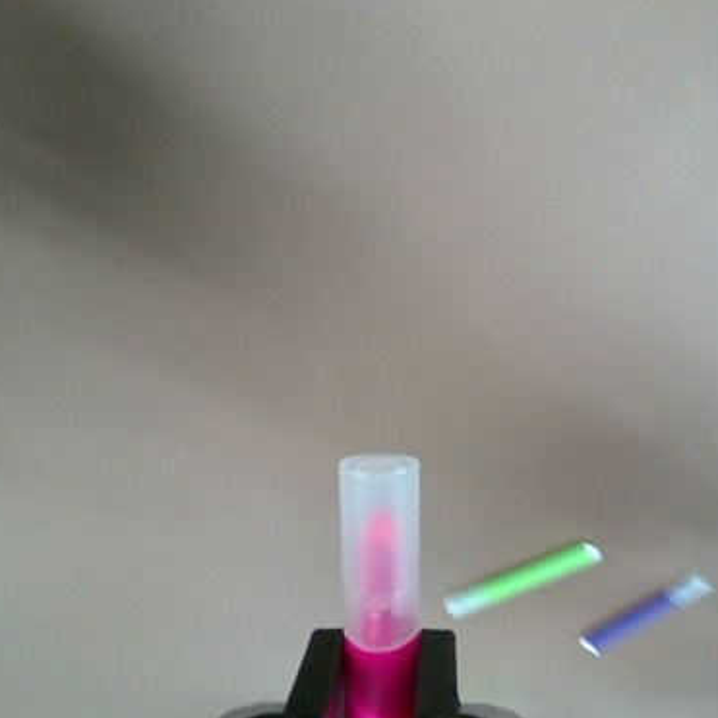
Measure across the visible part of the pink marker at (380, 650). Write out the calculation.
Actual span ≈ 1.4 cm
Edge pixels: (345, 650), (417, 650)
Apparent span = 417 - 345 = 72 px
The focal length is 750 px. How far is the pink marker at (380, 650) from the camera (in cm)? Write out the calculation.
Depth = focal length * actual span / apparent span = 750 * 1.4 / 72 = 14.6 cm
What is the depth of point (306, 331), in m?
0.424
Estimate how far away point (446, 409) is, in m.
0.500
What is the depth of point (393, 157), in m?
0.363
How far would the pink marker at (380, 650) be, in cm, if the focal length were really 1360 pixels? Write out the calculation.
Depth = focal length * actual span / apparent span = 1360 * 1.4 / 72 = 26.4 cm
